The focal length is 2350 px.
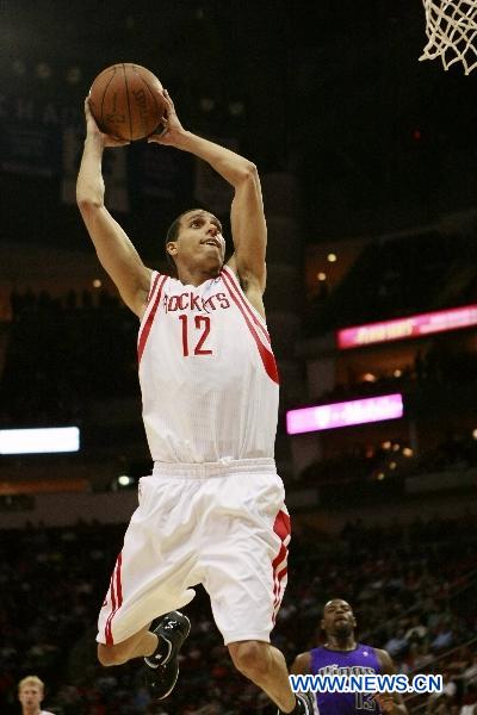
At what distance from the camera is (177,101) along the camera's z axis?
161ft

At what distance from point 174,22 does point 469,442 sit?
537 inches

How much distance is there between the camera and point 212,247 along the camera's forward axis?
33.4 ft

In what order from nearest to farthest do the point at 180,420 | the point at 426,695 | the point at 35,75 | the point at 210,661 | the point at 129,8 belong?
the point at 180,420, the point at 426,695, the point at 210,661, the point at 35,75, the point at 129,8

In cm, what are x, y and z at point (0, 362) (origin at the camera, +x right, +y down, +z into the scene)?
(-559, 13, 5531)

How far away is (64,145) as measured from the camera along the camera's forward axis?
43.1m

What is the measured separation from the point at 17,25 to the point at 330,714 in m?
37.3

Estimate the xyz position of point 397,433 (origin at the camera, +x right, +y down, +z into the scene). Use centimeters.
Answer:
(365, 174, 5403)

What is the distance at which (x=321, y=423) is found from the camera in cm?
5119

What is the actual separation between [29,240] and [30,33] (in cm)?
485

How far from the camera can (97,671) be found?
34.9 meters

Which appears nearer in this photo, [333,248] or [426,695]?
[426,695]

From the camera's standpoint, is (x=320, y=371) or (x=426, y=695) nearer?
(x=426, y=695)

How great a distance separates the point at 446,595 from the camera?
30900 mm

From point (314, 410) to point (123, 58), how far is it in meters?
9.02

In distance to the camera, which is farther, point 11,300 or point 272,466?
point 11,300

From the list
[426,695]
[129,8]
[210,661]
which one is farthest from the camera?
[129,8]

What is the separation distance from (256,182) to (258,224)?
21 centimetres

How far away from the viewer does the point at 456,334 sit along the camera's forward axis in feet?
170

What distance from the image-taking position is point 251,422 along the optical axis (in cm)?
954

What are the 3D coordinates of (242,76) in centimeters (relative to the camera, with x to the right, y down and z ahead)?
(9, -631, 5287)

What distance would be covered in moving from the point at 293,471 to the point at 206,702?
23.1m

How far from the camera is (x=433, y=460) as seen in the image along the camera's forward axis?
46.2 m
